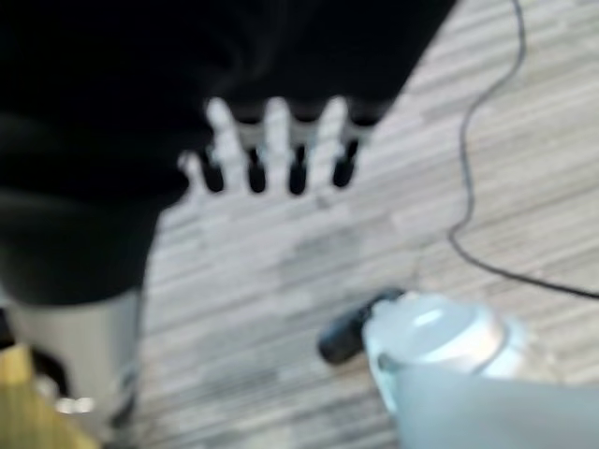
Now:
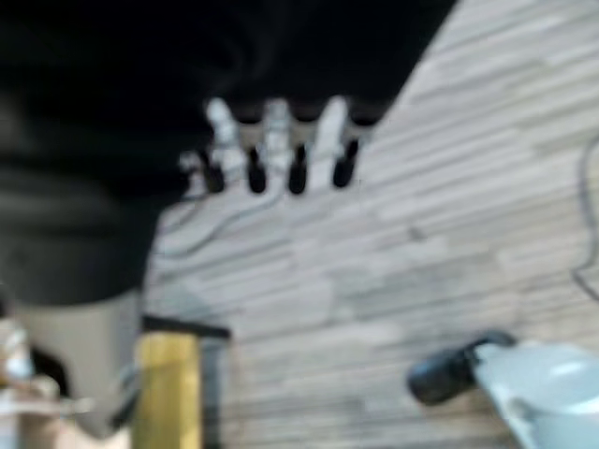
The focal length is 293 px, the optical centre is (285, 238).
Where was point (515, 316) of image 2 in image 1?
[407, 272]
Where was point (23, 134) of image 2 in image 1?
on the gripper
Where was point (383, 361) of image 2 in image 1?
[295, 330]
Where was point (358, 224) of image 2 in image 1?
[268, 197]
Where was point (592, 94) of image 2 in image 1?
[473, 62]
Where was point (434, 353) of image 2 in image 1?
[341, 315]
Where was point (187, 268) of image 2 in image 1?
hidden
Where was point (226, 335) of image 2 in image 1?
hidden
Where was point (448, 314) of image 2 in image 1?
[352, 277]
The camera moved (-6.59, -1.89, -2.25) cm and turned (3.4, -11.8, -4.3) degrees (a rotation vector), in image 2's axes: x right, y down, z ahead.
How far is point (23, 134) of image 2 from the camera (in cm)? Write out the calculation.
In image 1: it moves with the camera, so can't triangulate
Depth ~ 5.9 cm
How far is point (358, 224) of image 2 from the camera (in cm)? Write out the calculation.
In image 1: (268, 197)
Lens distortion: small
With the camera's turn undone = (268, 197) rotated by (-3.4, 11.8, 4.3) degrees = (331, 215)
Shift in x = 331 - 358 = -27 px
Pixels from centre = 331 - 285 = 46 px
Depth = (focal length * move right - pixels from centre * move ahead) / shift = (293 * (-6.59) - 46 * (-2.25)) / (-27) = (-1930.87 - (-103.5)) / (-27) = -1827.37 / (-27) = 67.7 cm
